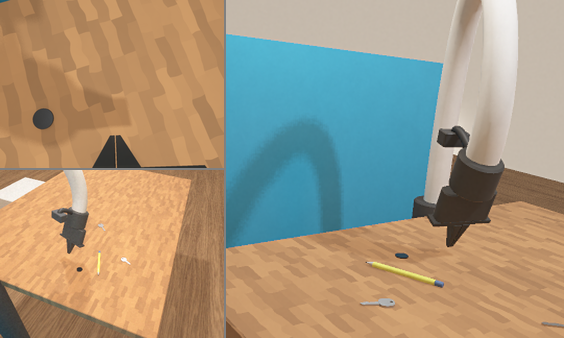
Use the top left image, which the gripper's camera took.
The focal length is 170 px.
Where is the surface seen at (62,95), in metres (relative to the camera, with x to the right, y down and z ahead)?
(-0.052, 0.012, 0.175)

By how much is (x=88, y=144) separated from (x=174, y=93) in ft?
0.344

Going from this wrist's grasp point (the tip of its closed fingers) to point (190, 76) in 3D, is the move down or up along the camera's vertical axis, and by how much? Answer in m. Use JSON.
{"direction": "up", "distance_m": 0.057}

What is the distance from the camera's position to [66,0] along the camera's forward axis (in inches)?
7.60

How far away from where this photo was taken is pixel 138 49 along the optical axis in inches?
7.26

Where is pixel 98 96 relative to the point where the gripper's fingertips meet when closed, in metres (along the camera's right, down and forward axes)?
(-0.017, -0.036, 0.026)

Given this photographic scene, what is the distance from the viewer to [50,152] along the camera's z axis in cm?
16.5

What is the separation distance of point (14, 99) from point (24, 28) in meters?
0.081

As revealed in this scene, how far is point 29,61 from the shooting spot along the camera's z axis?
0.591 ft

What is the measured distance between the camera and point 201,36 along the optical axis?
0.188m

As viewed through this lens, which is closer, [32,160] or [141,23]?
[32,160]

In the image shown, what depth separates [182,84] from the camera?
0.179 m

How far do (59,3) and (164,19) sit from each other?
124mm

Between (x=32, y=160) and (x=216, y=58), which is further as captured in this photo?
(x=216, y=58)

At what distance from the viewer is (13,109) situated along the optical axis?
172 mm

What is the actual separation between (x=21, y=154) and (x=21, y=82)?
0.240 feet

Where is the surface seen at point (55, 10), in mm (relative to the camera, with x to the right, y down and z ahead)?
(-65, -85, 191)

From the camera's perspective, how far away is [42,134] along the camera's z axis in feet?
0.551

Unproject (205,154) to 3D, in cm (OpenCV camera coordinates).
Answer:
(9.5, 7.1, 16.7)

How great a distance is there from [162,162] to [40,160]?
0.400 feet

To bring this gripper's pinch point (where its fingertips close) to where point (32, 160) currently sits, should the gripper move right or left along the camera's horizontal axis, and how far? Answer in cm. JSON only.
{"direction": "left", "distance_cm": 8.2}

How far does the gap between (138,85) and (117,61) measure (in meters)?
0.034

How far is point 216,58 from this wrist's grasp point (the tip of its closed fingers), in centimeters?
14.2

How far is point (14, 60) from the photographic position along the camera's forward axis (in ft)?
0.591
